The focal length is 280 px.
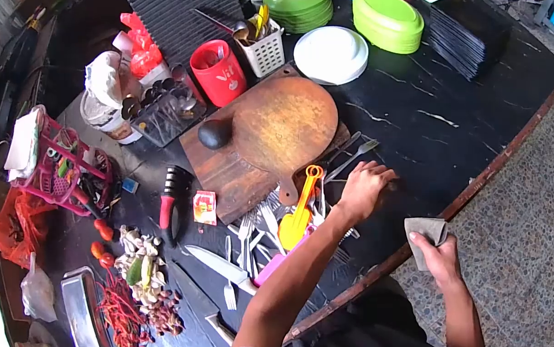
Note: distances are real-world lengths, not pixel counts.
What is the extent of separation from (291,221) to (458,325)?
1.335 feet

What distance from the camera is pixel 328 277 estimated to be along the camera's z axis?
22.77 inches

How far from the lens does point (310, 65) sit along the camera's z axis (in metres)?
0.742

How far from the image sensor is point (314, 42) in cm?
71.9

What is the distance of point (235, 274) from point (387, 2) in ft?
2.751

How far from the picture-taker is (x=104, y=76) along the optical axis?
60.8 cm

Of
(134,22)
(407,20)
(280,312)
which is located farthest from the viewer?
(134,22)

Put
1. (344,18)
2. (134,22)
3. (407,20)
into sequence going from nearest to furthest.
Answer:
1. (407,20)
2. (134,22)
3. (344,18)

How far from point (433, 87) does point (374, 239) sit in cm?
45.3

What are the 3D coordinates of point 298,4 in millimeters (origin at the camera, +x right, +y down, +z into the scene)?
(46, -541, 790)

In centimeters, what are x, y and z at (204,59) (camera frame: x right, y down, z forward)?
(-21.6, -31.1, 73.2)

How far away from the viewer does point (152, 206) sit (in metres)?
0.749

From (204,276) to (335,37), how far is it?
703 mm

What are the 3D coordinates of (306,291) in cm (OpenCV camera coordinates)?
(4.0, 18.9, 42.0)

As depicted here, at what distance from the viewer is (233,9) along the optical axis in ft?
2.204

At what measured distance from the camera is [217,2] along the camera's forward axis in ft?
2.054

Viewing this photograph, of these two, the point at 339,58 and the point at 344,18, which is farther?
the point at 344,18

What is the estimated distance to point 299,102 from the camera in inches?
26.91

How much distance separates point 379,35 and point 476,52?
0.293 meters

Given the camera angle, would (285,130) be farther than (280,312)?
Yes

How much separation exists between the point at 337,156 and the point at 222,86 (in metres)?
0.350

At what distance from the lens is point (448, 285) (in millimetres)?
388
